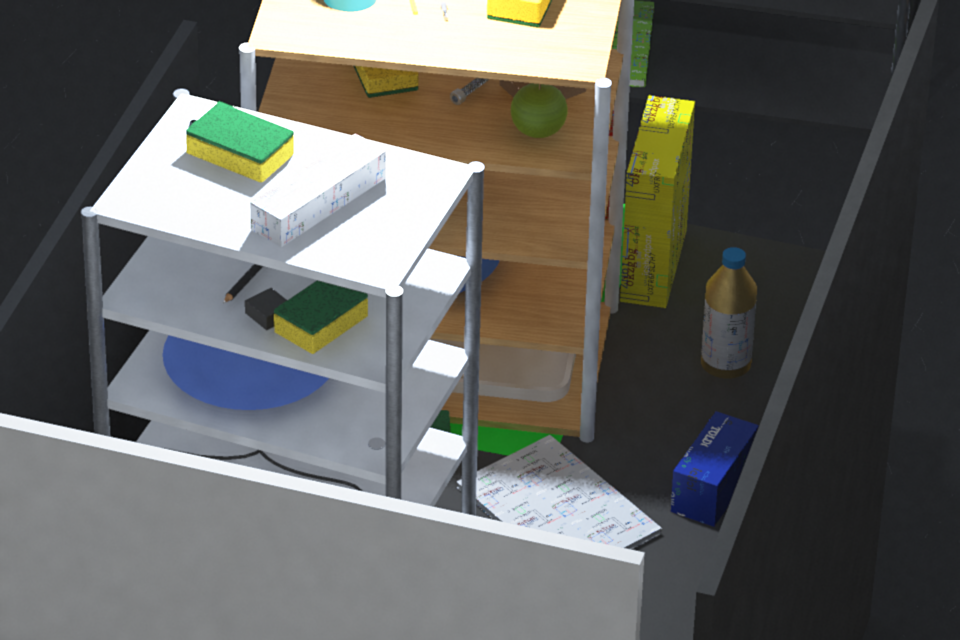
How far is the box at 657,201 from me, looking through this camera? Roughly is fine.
17 feet
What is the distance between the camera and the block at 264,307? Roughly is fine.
15 feet
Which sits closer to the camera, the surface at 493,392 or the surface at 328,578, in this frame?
the surface at 328,578
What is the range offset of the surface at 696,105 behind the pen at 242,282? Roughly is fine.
7 feet
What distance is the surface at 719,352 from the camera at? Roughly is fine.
17 feet
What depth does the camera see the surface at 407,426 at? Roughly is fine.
15 feet
